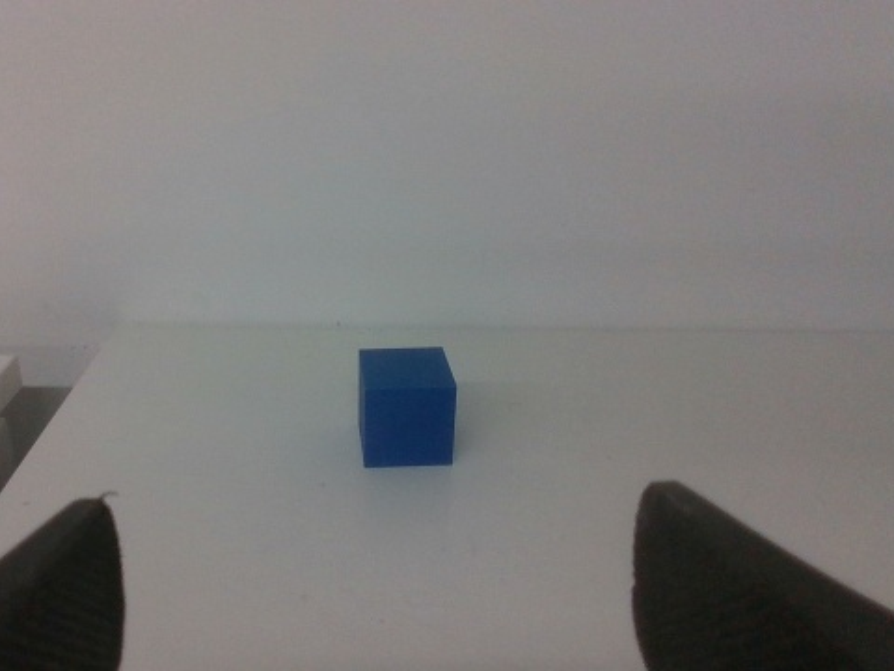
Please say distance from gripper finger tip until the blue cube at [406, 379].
It measures 33.0 centimeters.

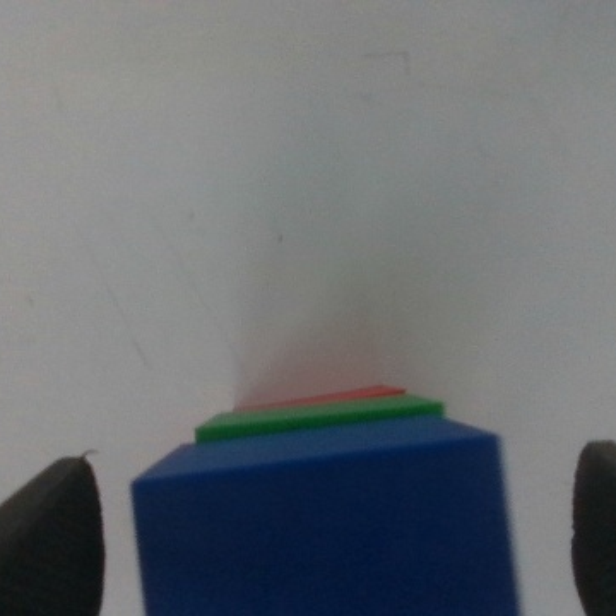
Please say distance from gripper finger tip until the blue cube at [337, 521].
It measures 0.8 centimeters.

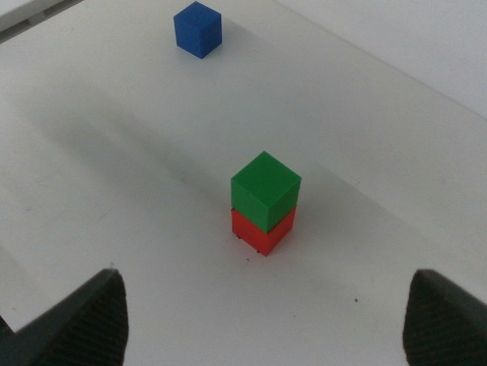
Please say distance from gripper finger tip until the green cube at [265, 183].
It measures 31.5 centimeters.

